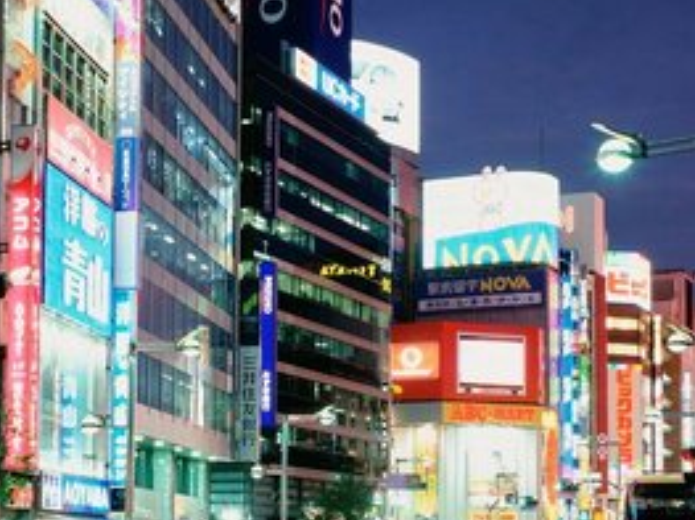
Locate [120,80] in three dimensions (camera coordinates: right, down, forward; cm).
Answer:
(-931, -736, 7867)

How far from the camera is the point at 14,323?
6331 centimetres

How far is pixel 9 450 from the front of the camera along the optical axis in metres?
59.1

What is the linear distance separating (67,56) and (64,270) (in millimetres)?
8079

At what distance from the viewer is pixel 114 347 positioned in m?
77.4

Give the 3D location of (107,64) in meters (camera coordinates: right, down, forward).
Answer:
(-9.68, -7.87, 77.27)

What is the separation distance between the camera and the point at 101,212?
76137 millimetres

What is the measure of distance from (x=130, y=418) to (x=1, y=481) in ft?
27.4

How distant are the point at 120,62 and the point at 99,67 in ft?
8.20

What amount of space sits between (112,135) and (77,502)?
15.3 m

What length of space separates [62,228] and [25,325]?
7.44 metres

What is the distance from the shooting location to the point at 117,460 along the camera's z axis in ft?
252

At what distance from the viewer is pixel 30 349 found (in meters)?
63.9

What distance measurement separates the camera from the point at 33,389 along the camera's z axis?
6422 centimetres

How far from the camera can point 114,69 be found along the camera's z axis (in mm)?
78532

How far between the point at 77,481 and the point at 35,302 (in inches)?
442

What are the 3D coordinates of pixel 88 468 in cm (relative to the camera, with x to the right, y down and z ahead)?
(-1014, 817, 7538)

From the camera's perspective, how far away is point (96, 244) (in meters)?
75.5
